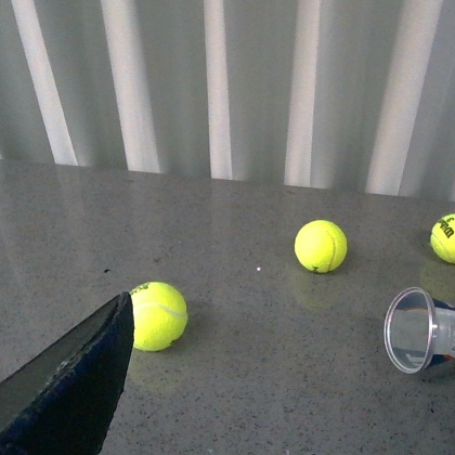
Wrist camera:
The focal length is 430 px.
* **the ball seen at (322, 241) measured width:** 2.5 inches
